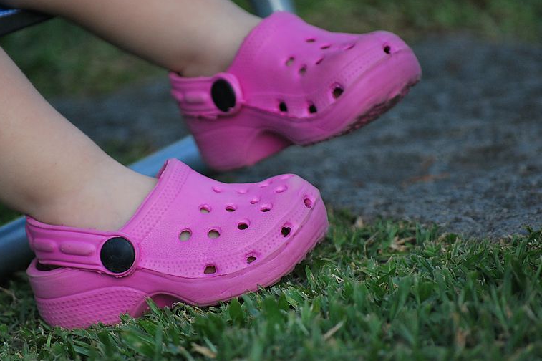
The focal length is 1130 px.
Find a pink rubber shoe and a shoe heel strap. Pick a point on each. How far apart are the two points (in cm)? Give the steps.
Pink rubber shoe: pixel (176, 247), depth ~ 59.5 cm
Shoe heel strap: pixel (81, 248), depth ~ 59.0 cm
Difference in the image plane ~ 4.9 cm
Depth difference = 59.5 - 59.0 = 0.5 cm
Straight-line distance = sqrt(difference in the image plane**2 + depth difference**2) = sqrt(4.9**2 + 0.5**2) = 4.9 cm
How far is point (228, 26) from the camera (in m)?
0.680
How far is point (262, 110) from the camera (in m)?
0.673
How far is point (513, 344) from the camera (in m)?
0.505
